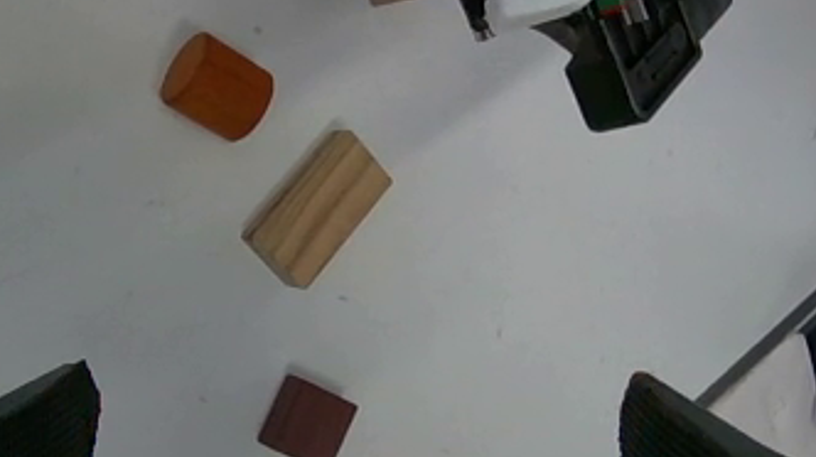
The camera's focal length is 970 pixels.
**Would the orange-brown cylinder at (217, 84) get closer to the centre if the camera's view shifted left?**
yes

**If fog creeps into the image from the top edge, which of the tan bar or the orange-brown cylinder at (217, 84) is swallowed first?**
the orange-brown cylinder

